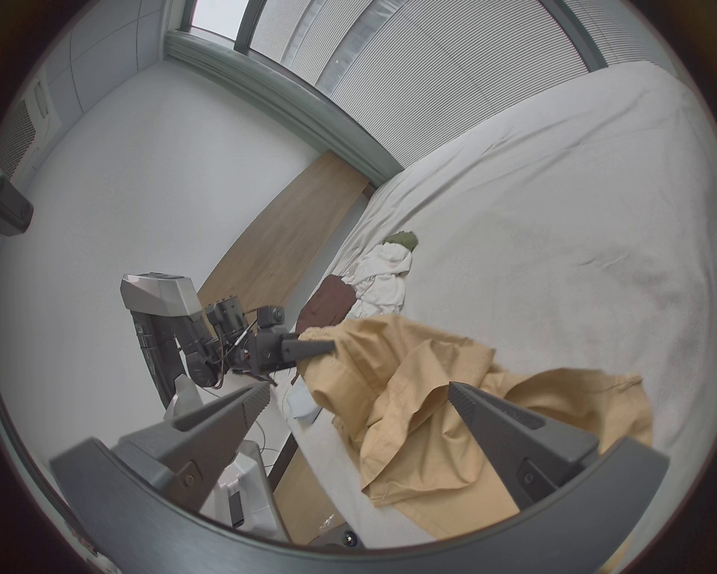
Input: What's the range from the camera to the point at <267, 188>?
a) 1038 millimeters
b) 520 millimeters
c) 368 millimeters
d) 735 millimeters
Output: a) 1038 millimeters
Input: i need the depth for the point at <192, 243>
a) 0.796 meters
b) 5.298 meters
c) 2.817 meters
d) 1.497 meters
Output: a) 0.796 meters
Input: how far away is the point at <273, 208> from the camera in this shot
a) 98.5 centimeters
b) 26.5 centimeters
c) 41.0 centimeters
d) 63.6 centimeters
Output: a) 98.5 centimeters
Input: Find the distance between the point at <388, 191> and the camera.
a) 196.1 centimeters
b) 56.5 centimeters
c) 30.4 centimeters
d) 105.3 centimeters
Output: d) 105.3 centimeters
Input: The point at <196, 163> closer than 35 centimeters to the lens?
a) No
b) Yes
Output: a) No
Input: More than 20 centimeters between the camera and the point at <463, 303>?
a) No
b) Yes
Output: b) Yes
